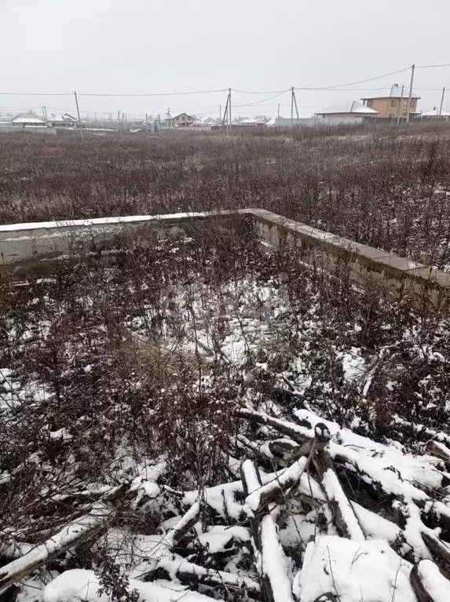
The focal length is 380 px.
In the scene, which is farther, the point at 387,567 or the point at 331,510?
the point at 331,510

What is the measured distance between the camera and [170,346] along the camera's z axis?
4.41 metres

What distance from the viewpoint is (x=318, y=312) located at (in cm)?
476

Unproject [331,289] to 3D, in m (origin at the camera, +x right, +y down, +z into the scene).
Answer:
(1.37, -0.15, 4.86)

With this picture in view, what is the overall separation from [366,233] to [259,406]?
15.1 ft

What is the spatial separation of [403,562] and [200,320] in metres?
3.58

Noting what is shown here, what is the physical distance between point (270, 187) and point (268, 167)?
3986 millimetres

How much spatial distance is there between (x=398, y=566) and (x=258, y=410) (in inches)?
68.5

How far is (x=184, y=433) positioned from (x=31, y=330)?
2.88 m

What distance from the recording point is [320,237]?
5785mm

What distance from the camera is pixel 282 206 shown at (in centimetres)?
875

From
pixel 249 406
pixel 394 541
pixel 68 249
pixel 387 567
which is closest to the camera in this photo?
pixel 387 567

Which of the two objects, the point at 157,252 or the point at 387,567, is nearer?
the point at 387,567

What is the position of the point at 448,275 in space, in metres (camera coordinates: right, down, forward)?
(2.57, -0.29, 4.35)

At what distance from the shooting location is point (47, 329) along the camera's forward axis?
4.86 m

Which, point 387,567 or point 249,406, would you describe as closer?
point 387,567

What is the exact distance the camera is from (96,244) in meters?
6.60

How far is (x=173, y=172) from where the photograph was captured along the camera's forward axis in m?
14.7

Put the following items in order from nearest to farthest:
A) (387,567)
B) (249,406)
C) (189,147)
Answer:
(387,567)
(249,406)
(189,147)

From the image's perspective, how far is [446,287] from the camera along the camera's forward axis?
4.07m

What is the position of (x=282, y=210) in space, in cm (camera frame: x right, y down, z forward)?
(128, -202, 845)

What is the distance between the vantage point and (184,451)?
282 cm

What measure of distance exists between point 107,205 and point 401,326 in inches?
317
